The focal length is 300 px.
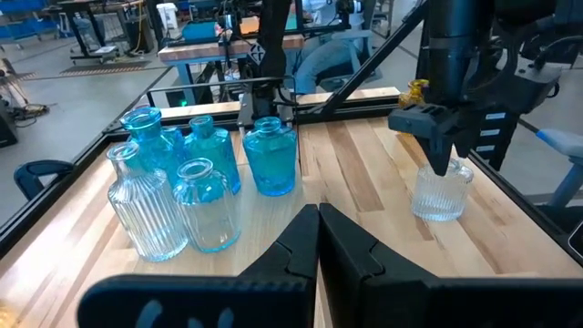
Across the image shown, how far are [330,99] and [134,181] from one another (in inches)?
18.77

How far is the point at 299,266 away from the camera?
0.061 m

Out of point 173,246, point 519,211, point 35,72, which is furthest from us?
point 35,72

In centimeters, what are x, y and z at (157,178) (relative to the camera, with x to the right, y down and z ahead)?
(-13.8, 1.2, 29.8)

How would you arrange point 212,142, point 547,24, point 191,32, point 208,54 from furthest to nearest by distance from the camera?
point 191,32, point 208,54, point 212,142, point 547,24

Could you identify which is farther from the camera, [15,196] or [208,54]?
[15,196]

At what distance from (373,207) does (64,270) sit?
425mm

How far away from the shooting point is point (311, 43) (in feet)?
5.740

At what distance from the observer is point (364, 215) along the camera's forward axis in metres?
0.421

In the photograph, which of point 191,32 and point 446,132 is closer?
point 446,132

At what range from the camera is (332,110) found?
2.209ft

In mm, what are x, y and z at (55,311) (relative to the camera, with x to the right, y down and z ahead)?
(-270, 164, 331)

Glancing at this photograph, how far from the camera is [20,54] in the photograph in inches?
188.73

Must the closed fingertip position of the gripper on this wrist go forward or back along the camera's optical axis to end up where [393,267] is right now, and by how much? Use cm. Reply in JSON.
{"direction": "back", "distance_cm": 4.8}

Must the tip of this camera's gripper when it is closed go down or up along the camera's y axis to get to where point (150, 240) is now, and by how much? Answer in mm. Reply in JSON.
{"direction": "down", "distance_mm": 59}

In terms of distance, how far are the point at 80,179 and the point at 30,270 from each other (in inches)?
8.56

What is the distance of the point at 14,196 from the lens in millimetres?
2037

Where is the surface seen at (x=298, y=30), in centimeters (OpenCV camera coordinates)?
(2.7, -74.7, 161.7)

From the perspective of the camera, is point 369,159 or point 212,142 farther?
point 369,159

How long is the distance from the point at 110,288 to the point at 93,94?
4563 millimetres

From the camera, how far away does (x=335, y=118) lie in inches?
26.79

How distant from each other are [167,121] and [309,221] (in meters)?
0.713

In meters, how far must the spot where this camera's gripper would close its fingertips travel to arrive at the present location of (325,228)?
0.024

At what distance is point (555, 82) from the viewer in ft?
0.878

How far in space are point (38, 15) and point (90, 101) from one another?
277.9 centimetres

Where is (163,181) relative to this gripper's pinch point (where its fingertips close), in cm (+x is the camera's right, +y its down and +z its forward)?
(-14.2, -0.3, 19.0)

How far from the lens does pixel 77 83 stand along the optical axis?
4.181 m
